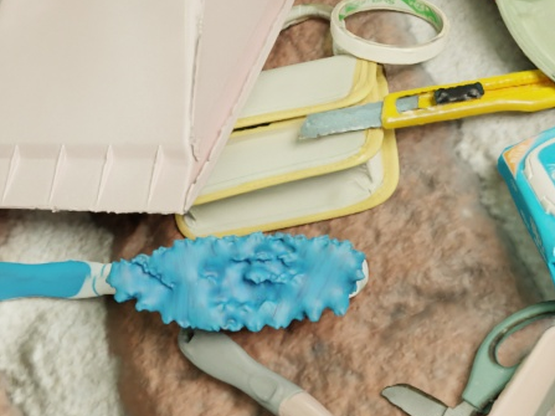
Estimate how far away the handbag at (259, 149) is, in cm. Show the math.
Opposite edges: (180, 232), (381, 68)
Real size ~ 18.4 cm
Size in the image = sqrt((381 - 180)**2 + (232 - 68)**2) = 259 px
Focal length ~ 1140 px
Distance = focal length * real size / size in the image = 1140 * 18.4 / 259 = 81.0 cm
